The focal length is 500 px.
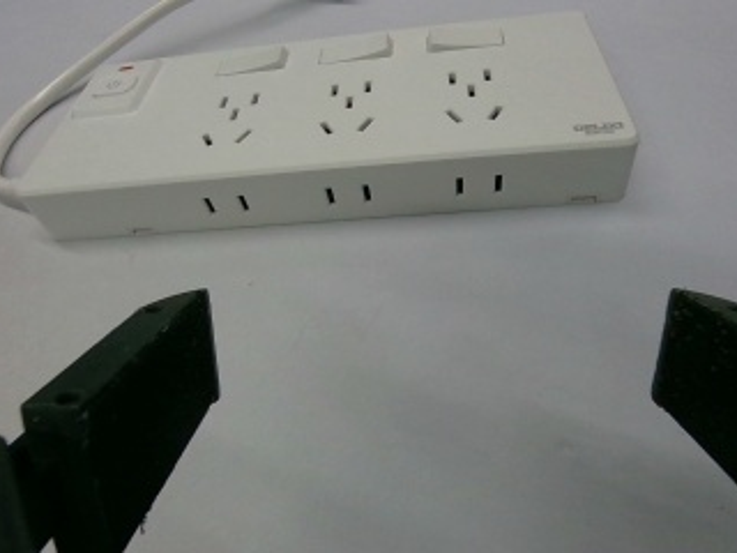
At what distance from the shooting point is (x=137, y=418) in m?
0.07

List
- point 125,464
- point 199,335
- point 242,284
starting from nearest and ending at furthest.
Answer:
point 125,464, point 199,335, point 242,284

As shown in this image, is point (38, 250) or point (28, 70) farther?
point (28, 70)

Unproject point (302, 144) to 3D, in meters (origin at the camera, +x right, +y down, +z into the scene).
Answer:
(-0.022, -0.045, 0.172)

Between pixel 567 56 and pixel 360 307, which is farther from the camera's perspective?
pixel 567 56

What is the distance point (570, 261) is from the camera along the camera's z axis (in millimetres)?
154

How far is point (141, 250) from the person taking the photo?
188 millimetres

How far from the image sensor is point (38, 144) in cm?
24.3

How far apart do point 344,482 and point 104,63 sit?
27.9 cm

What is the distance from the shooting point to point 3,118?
0.27 metres

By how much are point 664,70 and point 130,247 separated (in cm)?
22.8

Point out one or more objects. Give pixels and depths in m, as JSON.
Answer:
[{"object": "white power strip", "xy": [339, 123], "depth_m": 0.176}]

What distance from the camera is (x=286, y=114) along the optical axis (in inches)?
7.26

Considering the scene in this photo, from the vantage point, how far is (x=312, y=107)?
0.606 feet

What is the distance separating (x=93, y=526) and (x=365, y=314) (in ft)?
0.33

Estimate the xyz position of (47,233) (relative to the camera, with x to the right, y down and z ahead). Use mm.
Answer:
(-127, -17, 203)

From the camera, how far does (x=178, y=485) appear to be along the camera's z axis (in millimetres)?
131
